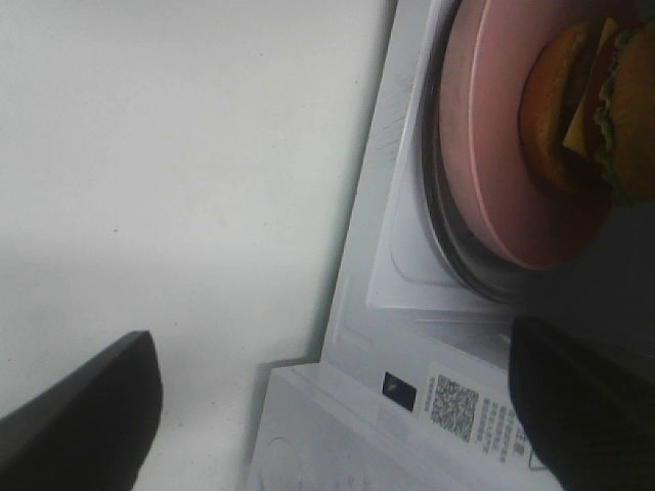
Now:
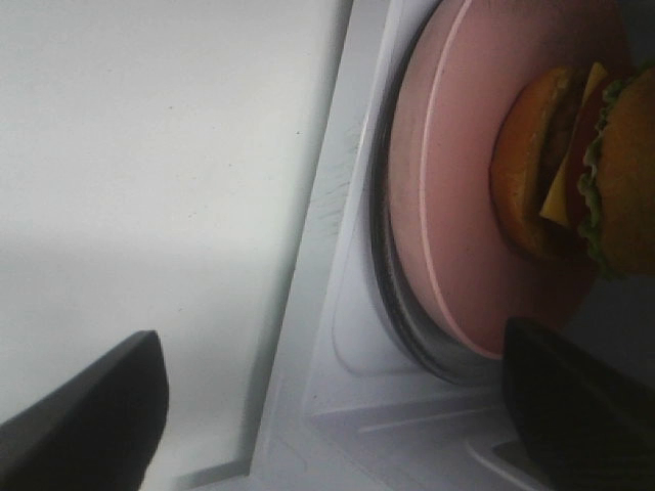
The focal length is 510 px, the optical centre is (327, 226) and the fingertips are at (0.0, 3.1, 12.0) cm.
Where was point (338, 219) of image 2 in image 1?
[395, 147]
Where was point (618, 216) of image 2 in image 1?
[628, 140]
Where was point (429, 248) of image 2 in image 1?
[475, 162]
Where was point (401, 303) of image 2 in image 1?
[446, 222]
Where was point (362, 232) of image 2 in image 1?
[414, 161]
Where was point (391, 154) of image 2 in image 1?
[442, 88]
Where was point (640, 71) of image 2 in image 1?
[645, 22]
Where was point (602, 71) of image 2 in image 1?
[614, 24]
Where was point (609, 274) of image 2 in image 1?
[621, 198]
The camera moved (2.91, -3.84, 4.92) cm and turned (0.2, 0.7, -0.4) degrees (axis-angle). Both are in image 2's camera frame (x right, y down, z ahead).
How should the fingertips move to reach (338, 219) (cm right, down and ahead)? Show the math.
Same point in image 1: (395, 147)
Lens distortion: small
Without the rotation = (395, 147) rotated by (-0.2, -0.7, 0.4) degrees = (389, 149)
Shift in y = 149 - 219 = -70 px
Pixels from centre = 149 - 226 = -77 px
Depth = (focal length * move down - pixels from centre * move ahead) / shift = (510 * (-3.84) - (-77) * 4.92) / (-70) = (-1958.4 - (-378.84)) / (-70) = -1579.56 / (-70) = 22.6 cm
Right of the camera = (x - centre x) * depth / focal length = (338 - 327) * 22.6 / 510 = 0.5 cm
Down from the camera = (y - centre y) * depth / focal length = (219 - 226) * 22.6 / 510 = -0.3 cm
Offset = (right, down, depth) - fingertips = (0.5, -0.3, 22.6) - (0.0, 3.1, 12.0) = (0.5, -3.4, 10.6) cm
Between the fingers? no
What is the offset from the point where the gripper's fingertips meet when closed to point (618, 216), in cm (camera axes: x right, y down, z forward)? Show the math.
Same point in image 1: (628, 140)
Lens distortion: small
Without the rotation = (628, 140) rotated by (-0.2, -0.7, 0.4) degrees = (620, 144)
Shift in y = 144 - 216 = -72 px
Pixels from centre = 144 - 226 = -82 px
Depth = (focal length * move down - pixels from centre * move ahead) / shift = (510 * (-3.84) - (-82) * 4.92) / (-72) = (-1958.4 - (-403.44)) / (-72) = -1554.96 / (-72) = 21.6 cm
Right of the camera ≈ 12.1 cm
Down from the camera ≈ -0.4 cm
Offset = (right, down, depth) - fingertips = (12.1, -0.4, 21.6) - (0.0, 3.1, 12.0) = (12.1, -3.5, 9.6) cm
Between the fingers? no
